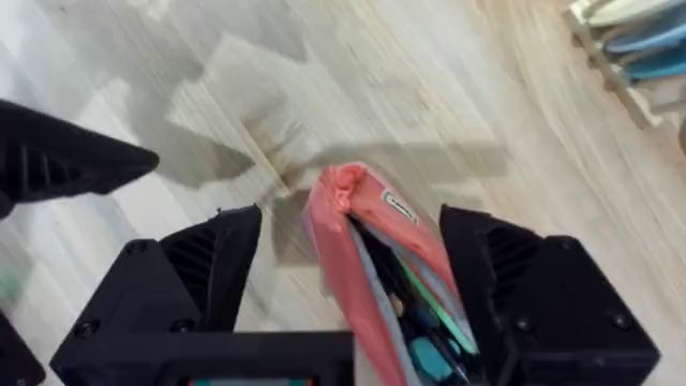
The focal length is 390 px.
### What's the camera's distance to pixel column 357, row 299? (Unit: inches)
Roughly 11.1 in

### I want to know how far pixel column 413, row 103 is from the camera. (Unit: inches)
Roughly 13.9 in

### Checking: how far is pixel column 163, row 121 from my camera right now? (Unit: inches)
Roughly 14.1 in

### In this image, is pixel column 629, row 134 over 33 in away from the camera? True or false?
False

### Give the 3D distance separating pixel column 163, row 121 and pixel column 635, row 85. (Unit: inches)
Roughly 16.2 in

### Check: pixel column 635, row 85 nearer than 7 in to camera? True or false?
False

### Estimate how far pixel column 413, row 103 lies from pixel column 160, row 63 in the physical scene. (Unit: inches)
Roughly 9.1 in

